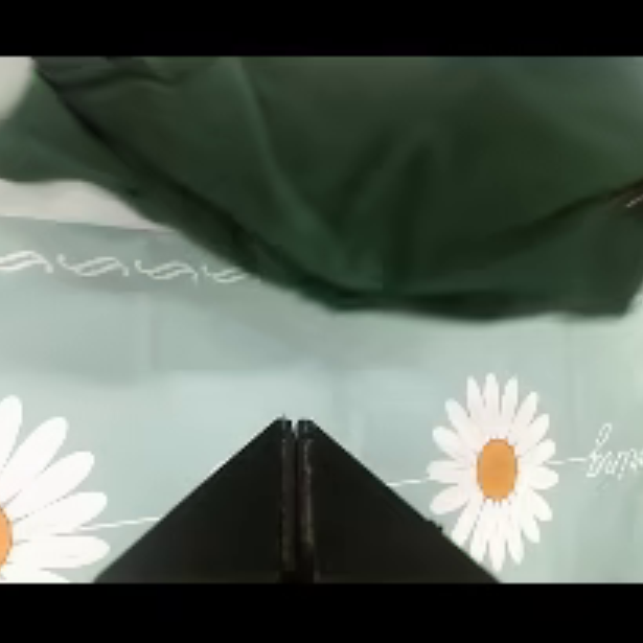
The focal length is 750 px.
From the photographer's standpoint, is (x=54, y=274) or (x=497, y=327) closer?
(x=54, y=274)

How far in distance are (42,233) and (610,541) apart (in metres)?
0.431

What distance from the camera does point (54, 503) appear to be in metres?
0.311

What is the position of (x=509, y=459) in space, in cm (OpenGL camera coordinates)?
(11.9, -8.8, -47.8)

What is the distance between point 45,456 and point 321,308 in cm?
15.9

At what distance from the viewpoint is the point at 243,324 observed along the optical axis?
1.218 feet

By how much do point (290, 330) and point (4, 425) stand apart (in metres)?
0.146

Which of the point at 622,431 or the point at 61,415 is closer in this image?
the point at 61,415

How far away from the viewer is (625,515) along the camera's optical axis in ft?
1.790

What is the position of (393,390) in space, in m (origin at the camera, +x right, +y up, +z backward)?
(0.041, -0.039, -0.426)

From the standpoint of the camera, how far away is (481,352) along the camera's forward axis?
471 millimetres

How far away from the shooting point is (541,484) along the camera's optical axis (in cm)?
49.4

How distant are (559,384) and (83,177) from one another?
341 millimetres

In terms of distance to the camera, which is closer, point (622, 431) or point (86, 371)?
point (86, 371)

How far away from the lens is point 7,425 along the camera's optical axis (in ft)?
0.993

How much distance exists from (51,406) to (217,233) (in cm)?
11.4

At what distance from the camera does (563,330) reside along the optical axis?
1.709ft

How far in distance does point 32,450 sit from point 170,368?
70 millimetres

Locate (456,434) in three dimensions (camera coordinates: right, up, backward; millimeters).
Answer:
(81, -68, -452)

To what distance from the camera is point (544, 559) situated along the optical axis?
48.9 cm

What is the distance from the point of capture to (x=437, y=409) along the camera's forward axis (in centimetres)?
44.4
